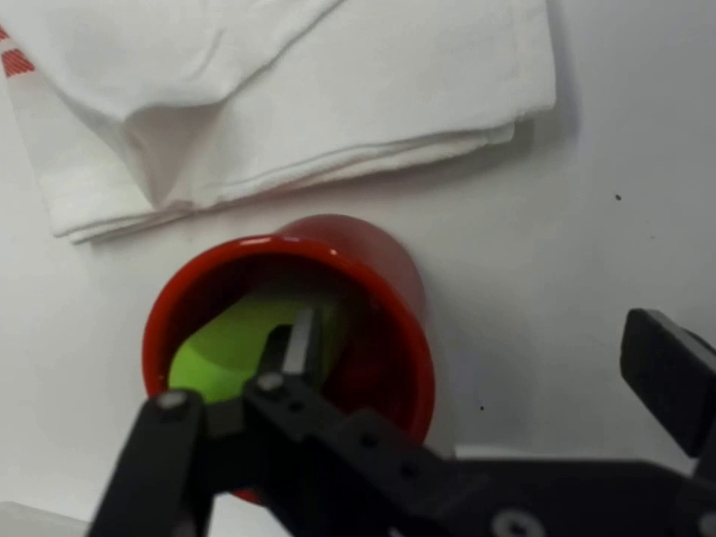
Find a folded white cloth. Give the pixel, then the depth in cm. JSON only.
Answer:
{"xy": [365, 105], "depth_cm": 20.9}

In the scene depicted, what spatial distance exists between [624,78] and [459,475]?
0.176m

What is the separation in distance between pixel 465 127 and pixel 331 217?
64 mm

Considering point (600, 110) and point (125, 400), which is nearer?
point (600, 110)

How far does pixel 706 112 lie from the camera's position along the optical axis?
0.650 ft

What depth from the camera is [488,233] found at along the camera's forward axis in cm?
22.3

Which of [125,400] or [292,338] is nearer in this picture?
[292,338]

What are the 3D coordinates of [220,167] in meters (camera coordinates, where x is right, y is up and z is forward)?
(-0.056, 0.041, 0.224)

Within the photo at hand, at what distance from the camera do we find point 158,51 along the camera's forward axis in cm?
20.8

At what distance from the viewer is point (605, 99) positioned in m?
0.204

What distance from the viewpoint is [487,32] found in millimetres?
197

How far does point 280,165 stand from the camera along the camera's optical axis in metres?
0.220

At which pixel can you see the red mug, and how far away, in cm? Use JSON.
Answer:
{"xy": [380, 365], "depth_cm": 22.8}

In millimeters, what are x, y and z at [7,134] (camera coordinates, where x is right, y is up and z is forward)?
(-161, 62, 255)

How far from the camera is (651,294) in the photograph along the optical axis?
0.216 meters

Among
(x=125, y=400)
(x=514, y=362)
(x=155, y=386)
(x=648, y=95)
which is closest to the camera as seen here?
(x=155, y=386)

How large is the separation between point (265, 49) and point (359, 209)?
0.073 meters

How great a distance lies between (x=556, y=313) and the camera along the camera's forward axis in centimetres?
22.5

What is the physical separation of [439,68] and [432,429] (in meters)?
0.155
